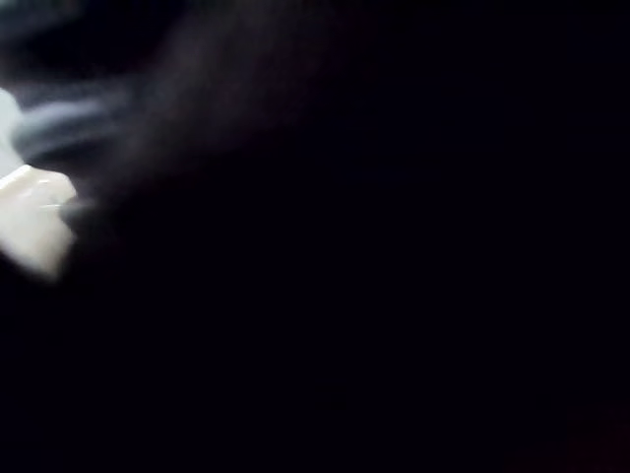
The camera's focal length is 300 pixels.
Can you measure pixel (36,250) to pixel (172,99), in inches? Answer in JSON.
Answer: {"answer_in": 1.9}
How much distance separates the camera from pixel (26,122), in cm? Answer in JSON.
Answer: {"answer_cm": 6.6}
